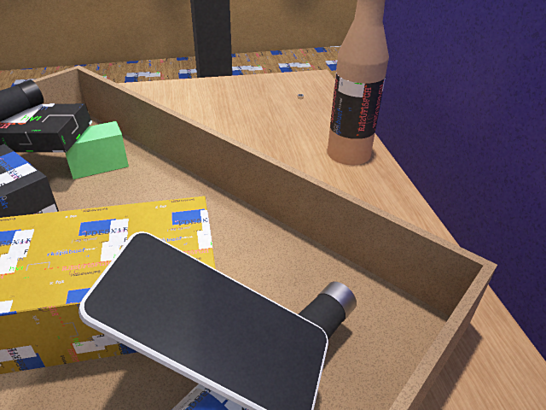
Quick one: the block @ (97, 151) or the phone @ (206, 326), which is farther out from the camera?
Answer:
block
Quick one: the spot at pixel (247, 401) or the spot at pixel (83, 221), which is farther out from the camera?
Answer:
spot at pixel (83, 221)
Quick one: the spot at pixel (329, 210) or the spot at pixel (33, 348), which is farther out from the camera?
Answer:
spot at pixel (329, 210)
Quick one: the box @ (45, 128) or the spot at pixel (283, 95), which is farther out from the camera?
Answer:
spot at pixel (283, 95)
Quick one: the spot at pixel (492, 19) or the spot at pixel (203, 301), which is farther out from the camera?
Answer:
spot at pixel (492, 19)
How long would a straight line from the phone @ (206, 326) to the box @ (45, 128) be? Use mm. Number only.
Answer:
342
